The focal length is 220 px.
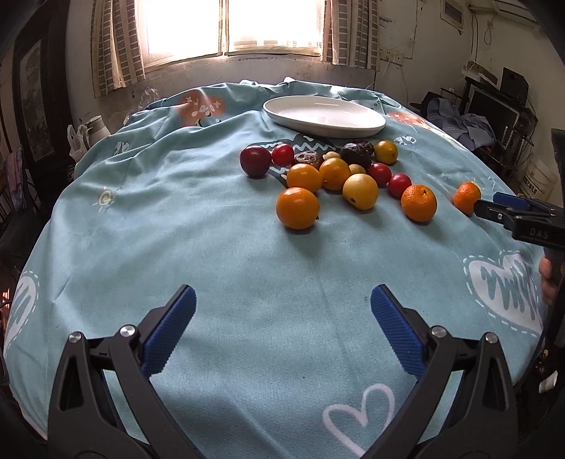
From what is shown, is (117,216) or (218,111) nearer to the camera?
(117,216)

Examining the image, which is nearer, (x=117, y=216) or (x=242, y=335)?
(x=242, y=335)

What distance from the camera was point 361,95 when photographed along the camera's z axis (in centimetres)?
52.1

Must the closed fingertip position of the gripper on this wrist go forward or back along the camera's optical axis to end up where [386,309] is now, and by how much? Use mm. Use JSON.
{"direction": "back", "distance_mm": 41}

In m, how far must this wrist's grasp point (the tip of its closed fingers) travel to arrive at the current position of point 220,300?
0.05

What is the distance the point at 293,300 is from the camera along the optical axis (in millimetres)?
149

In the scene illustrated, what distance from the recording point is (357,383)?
0.10 m

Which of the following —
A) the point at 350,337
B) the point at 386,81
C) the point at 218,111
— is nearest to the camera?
the point at 350,337

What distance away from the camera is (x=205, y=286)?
0.15 meters

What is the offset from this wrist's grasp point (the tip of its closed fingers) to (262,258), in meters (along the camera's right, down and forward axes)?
(-0.016, -0.006, 0.045)

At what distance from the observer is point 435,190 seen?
0.816 ft

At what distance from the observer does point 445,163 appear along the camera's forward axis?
1.010ft

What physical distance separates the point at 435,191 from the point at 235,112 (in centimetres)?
43.9

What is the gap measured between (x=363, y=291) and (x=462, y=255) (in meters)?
0.13

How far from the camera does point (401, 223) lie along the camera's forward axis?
0.21m

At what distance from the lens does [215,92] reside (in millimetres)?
425

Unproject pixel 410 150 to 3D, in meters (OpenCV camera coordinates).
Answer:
(0.224, -0.129, 0.317)

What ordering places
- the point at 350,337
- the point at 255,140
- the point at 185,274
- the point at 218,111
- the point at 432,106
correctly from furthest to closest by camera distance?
the point at 432,106, the point at 218,111, the point at 255,140, the point at 185,274, the point at 350,337

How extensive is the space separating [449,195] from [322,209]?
0.669ft

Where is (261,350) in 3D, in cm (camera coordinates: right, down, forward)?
(-1.4, 8.0, 12.0)

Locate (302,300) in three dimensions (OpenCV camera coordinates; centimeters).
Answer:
(1.4, 5.5, 14.9)

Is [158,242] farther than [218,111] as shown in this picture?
No

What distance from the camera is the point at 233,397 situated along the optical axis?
0.302 ft

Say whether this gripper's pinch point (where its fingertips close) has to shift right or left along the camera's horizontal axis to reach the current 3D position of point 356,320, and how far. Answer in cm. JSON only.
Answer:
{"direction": "right", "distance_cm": 5.2}

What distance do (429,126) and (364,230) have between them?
554 mm

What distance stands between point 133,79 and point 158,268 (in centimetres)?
122.2

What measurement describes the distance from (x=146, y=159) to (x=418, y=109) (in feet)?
4.81
